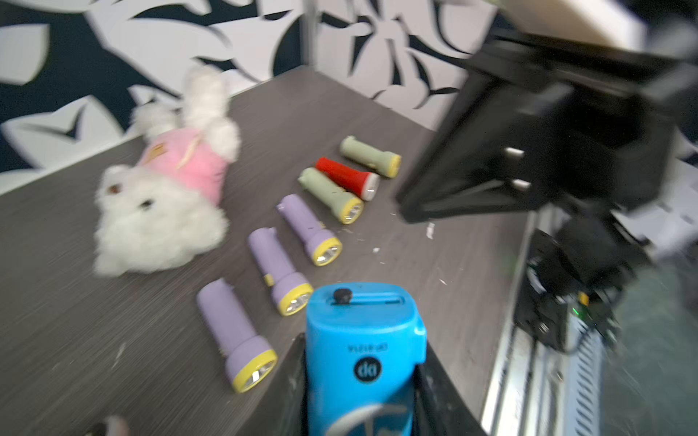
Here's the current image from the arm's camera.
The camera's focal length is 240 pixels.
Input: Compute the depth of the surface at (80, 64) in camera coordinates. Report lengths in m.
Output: 0.394 meters
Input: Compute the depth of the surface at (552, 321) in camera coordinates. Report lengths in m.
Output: 0.362 meters
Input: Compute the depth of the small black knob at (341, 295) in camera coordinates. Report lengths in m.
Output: 0.080 meters
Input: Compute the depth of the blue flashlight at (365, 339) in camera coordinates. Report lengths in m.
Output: 0.066 meters
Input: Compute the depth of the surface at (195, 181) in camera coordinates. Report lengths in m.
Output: 0.332 meters
